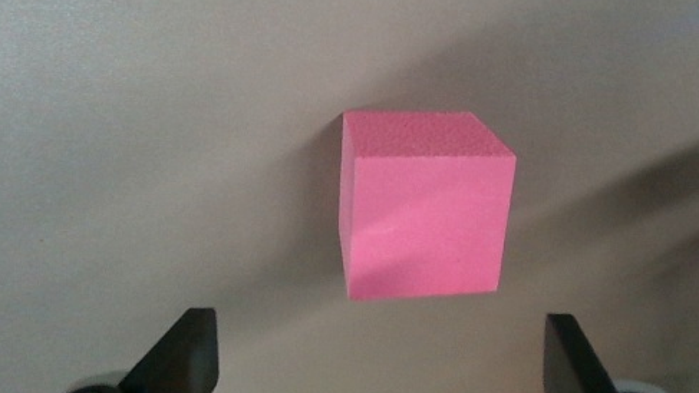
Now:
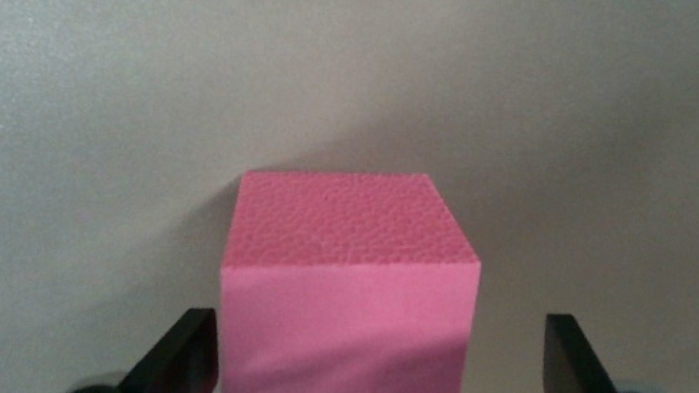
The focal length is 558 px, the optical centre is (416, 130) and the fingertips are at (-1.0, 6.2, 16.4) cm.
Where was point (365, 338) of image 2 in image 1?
[442, 206]
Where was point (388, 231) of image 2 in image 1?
[453, 141]
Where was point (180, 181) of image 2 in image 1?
[291, 121]
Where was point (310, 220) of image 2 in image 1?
[400, 136]
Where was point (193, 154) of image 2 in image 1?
[299, 101]
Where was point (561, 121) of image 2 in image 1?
[568, 72]
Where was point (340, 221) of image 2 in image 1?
[420, 136]
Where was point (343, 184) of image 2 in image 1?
[415, 117]
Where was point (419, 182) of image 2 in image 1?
[467, 117]
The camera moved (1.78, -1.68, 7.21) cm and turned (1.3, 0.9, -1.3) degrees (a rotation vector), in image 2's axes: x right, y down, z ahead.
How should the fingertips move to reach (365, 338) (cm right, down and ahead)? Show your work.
Match in image 1: (442, 206)
Lens distortion: small
Without the rotation = (442, 206) rotated by (-1.3, -0.9, 1.3) degrees = (431, 219)
Disparity in y = 219 - 338 = -119 px
Pixels from centre = 219 - 130 = 89 px
Depth = (focal length · move down - pixels from centre · move ahead) / disparity = (558 · (-1.68) - 89 · 7.21) / (-119) = (-937.44 - 641.69) / (-119) = -1579.13 / (-119) = 13.3 cm
Right of the camera = (x - centre x) · depth / focal length = (365 - 416) · 13.3 / 558 = -1.2 cm
Down from the camera = (y - centre y) · depth / focal length = (338 - 130) · 13.3 / 558 = 5.0 cm
From the fingertips = (right, down, depth) - fingertips = (-1.2, 5.0, 13.3) - (-1.0, 6.2, 16.4) = (-0.2, -1.2, -3.1) cm
Between the fingers? maybe
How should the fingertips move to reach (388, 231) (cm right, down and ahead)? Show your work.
Match in image 1: (453, 141)
Lens distortion: small
Without the rotation = (453, 141) rotated by (-1.3, -0.9, 1.3) degrees = (444, 154)
Disparity in y = 154 - 231 = -77 px
Pixels from centre = 154 - 130 = 24 px
Depth = (focal length · move down - pixels from centre · move ahead) / disparity = (558 · (-1.68) - 24 · 7.21) / (-77) = (-937.44 - 173.04) / (-77) = -1110.48 / (-77) = 14.4 cm
Right of the camera = (x - centre x) · depth / focal length = (388 - 416) · 14.4 / 558 = -0.7 cm
Down from the camera = (y - centre y) · depth / focal length = (231 - 130) · 14.4 / 558 = 2.6 cm
From the fingertips = (right, down, depth) - fingertips = (-0.7, 2.6, 14.4) - (-1.0, 6.2, 16.4) = (0.3, -3.6, -2.0) cm
Between the fingers? no
